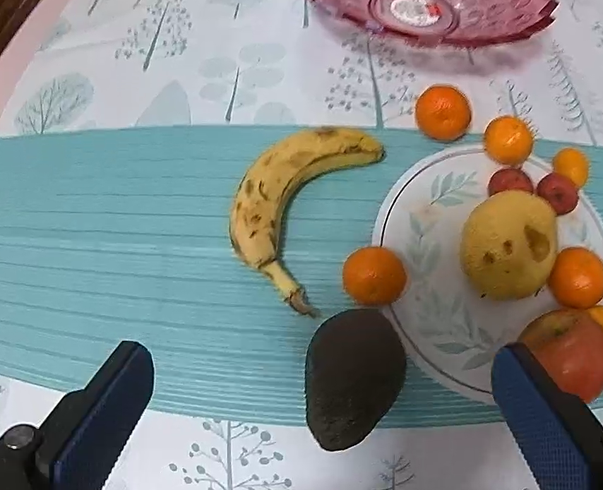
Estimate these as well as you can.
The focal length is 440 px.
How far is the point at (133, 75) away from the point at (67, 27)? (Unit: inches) About 6.8 inches.
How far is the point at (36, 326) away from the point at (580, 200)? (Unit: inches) About 17.7 inches.
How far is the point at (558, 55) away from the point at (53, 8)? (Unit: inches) About 25.4 inches.
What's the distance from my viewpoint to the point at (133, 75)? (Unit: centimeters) About 38.6 centimeters.
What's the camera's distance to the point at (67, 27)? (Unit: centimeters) About 43.8 centimeters.
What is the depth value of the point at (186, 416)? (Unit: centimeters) About 26.0 centimeters.
